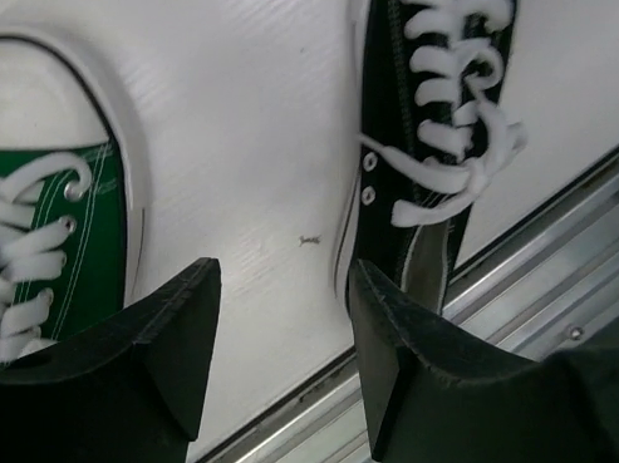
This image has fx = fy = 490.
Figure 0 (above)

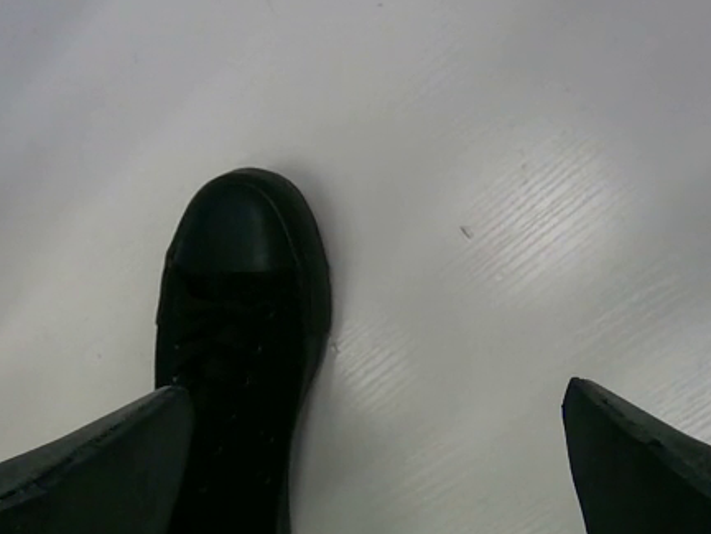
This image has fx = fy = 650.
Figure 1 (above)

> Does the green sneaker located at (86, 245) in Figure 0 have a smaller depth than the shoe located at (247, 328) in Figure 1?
Yes.
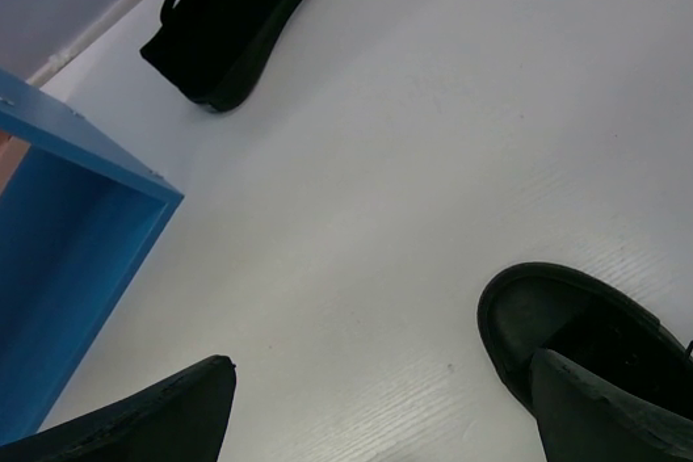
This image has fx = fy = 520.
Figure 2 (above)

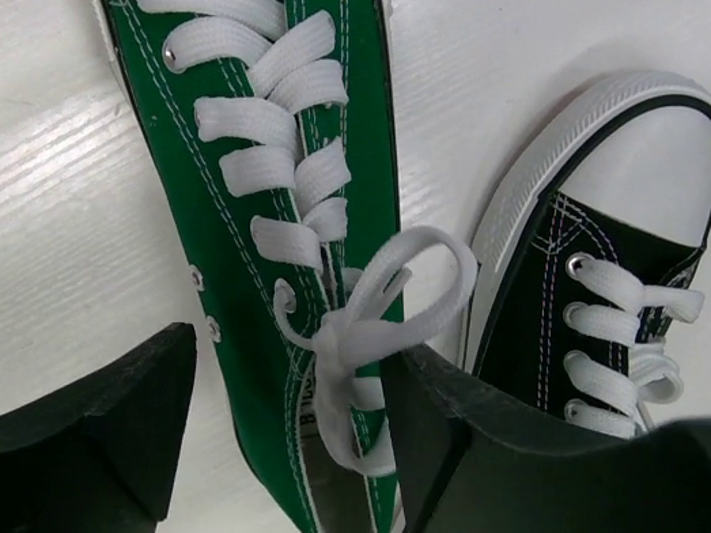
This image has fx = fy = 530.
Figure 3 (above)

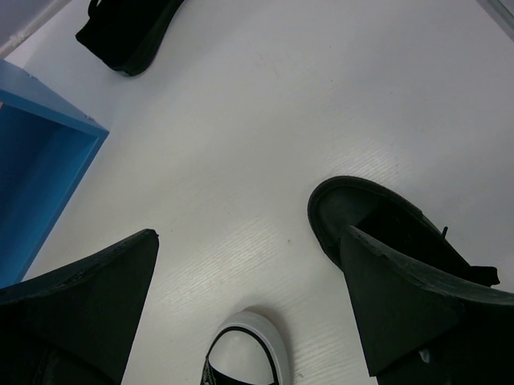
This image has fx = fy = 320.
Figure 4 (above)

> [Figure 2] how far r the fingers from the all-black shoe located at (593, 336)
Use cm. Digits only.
17
